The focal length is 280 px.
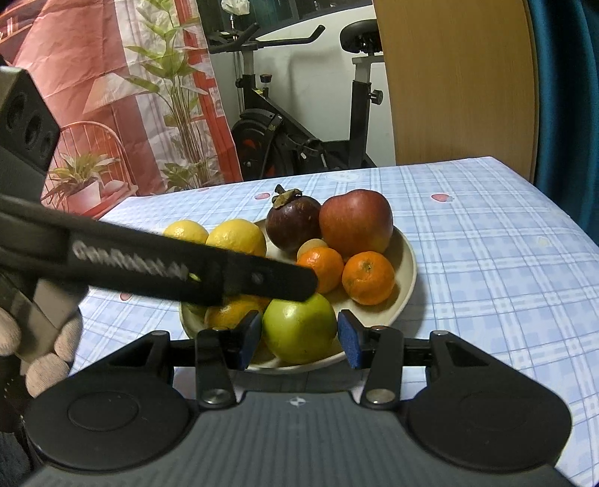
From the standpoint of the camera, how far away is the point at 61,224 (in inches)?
1.99

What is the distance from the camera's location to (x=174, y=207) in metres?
0.492

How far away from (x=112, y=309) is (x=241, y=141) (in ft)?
4.020

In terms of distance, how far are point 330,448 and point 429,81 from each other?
1.915 ft

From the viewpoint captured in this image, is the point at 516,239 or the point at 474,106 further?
the point at 474,106

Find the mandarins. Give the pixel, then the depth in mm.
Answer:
[369,277], 187 mm

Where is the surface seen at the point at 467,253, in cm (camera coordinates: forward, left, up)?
(22.9, -16.1, -0.4)

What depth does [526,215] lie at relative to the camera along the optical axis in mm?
254

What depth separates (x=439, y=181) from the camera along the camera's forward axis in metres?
0.369

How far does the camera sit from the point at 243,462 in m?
0.037

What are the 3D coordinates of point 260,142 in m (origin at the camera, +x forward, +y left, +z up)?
(1.250, 0.170, 0.503)

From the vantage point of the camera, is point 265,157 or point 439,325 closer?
point 439,325

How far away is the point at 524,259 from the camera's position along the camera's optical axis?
0.660 ft

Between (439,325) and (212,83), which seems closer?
(439,325)

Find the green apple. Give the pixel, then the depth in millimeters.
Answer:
(300, 328), 134 millimeters

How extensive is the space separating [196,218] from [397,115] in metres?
0.448

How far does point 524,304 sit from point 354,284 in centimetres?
14.3

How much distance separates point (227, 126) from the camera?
119.1 cm

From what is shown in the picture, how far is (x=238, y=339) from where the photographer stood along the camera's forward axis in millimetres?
100
